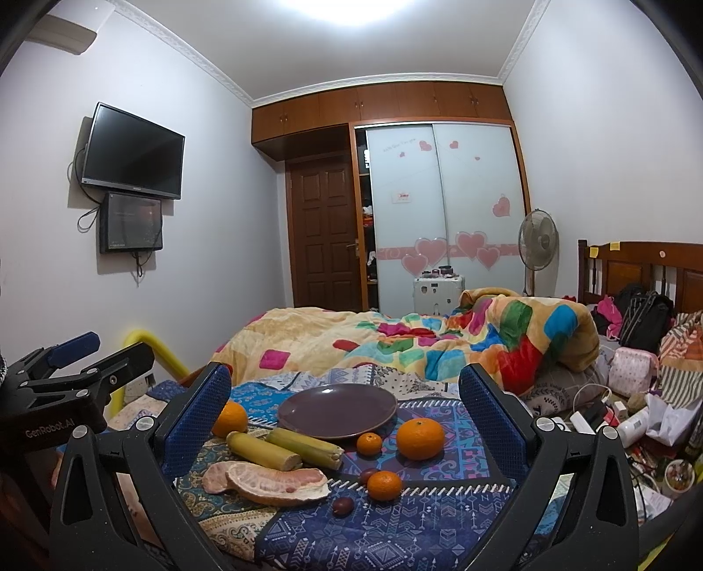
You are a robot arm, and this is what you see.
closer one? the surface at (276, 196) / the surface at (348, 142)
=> the surface at (348, 142)
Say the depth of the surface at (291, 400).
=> 1.5 feet
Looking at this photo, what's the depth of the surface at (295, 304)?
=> 10.1 feet
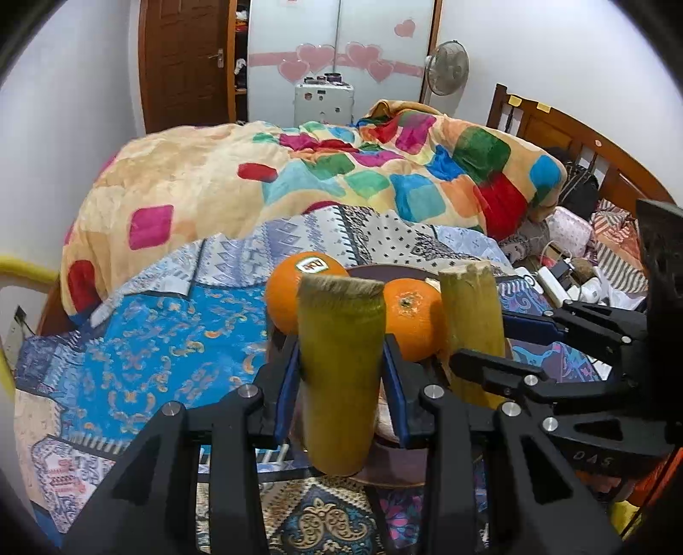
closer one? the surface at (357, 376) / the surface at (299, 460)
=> the surface at (357, 376)
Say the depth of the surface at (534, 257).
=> 2.1 feet
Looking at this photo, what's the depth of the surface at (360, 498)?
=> 0.4 feet
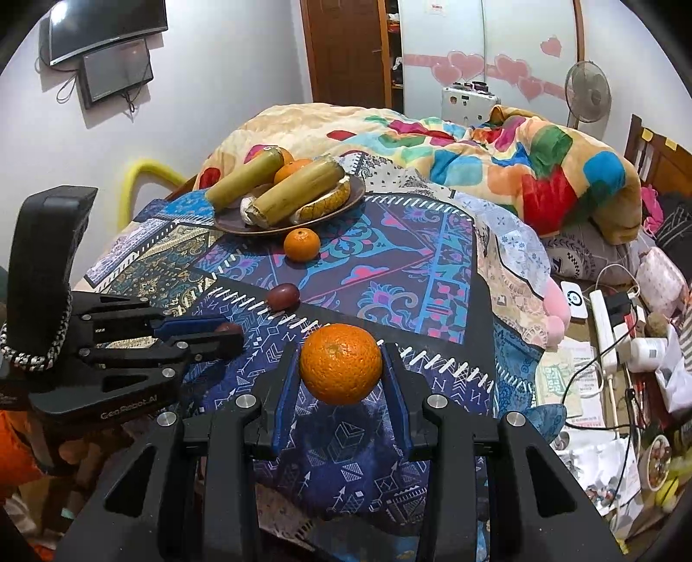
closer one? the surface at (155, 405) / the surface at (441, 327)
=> the surface at (155, 405)
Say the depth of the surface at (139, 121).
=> 2.9 feet
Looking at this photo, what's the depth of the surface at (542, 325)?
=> 1.1 feet
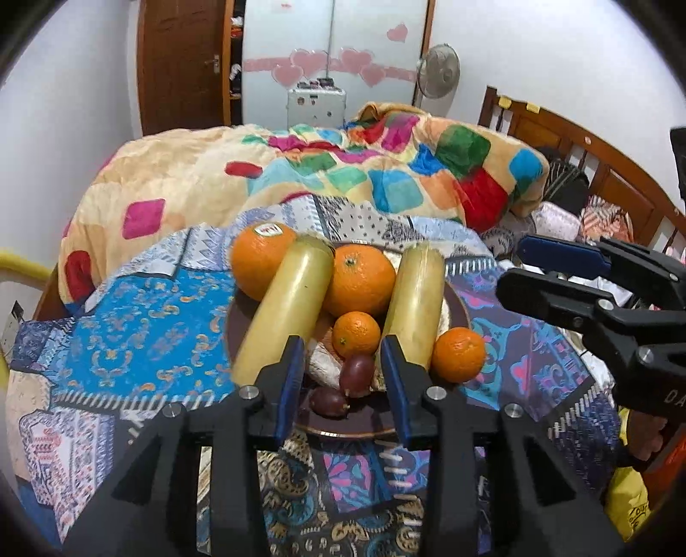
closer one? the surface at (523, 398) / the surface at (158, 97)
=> the surface at (523, 398)
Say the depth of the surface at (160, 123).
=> 5.4 feet
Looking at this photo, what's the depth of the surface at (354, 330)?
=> 0.5 feet
